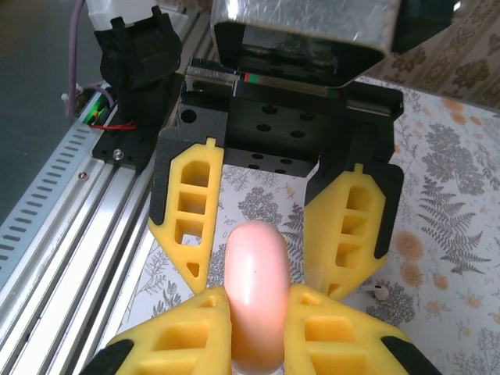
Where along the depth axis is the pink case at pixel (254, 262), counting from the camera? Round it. Roughly 9cm.
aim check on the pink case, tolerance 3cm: Yes.
